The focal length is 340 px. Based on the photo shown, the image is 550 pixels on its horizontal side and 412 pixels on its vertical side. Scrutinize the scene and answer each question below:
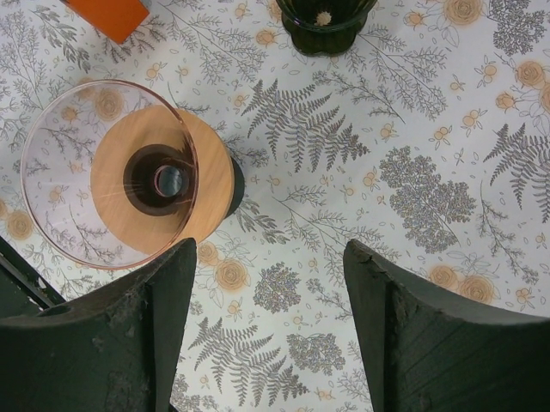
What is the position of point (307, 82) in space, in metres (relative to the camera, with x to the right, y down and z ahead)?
(0.040, -0.148, 0.400)

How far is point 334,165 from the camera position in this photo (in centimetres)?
40.0

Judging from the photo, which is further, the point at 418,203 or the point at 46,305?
the point at 46,305

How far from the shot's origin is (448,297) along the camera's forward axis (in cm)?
8.3

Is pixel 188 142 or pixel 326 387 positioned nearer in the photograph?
pixel 188 142

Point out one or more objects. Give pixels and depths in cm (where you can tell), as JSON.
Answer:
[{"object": "dark green ribbed cup", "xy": [325, 26]}, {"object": "floral tablecloth", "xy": [413, 189], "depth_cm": 39.1}]

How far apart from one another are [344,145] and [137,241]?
0.825 feet

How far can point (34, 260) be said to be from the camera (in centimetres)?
44.1

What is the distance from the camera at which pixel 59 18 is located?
0.428m

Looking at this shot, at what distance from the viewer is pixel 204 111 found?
0.413 meters

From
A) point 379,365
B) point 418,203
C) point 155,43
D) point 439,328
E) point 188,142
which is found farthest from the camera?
point 155,43

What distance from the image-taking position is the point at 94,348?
0.065 meters

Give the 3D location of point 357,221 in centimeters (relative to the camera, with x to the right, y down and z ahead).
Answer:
(9.9, 1.6, 39.9)

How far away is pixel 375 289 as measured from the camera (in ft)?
0.343

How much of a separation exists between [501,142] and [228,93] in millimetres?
323

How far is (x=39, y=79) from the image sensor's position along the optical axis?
43.3 centimetres

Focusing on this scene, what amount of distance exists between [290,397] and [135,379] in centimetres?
38.7

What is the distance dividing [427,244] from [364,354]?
0.311 metres
